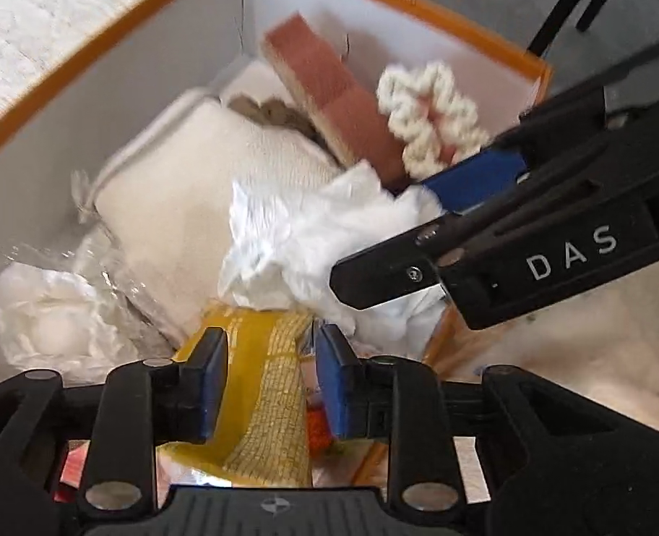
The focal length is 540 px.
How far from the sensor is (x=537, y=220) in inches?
4.89

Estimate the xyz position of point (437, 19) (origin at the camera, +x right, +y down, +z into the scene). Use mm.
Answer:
(66, -141, 286)

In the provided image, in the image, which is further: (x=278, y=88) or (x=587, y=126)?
(x=278, y=88)

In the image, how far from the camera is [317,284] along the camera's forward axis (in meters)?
0.187

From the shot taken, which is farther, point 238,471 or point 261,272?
point 261,272

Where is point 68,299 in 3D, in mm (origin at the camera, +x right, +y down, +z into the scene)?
(-91, 13, 174)

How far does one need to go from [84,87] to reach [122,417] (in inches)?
7.96

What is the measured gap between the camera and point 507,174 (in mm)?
215

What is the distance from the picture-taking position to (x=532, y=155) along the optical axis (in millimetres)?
204

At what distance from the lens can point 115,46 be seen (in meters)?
0.233

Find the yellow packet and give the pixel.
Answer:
[269, 411]

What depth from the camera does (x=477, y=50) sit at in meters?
0.289

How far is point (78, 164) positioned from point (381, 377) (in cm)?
21.4

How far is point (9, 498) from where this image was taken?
55 millimetres

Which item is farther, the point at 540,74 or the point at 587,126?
the point at 540,74

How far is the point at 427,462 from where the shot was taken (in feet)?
0.237

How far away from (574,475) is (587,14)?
1447 millimetres

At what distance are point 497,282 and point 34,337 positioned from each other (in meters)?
0.151
